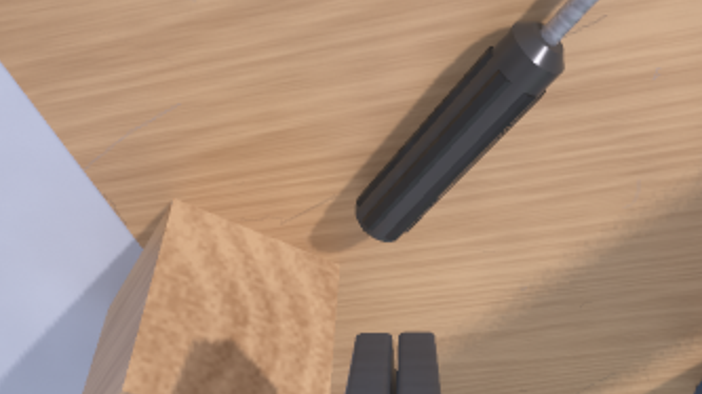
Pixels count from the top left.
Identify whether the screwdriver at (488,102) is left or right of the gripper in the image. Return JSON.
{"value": "right"}
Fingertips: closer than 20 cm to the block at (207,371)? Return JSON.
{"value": true}
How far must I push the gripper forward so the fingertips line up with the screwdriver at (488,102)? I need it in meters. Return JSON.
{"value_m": 0.061}
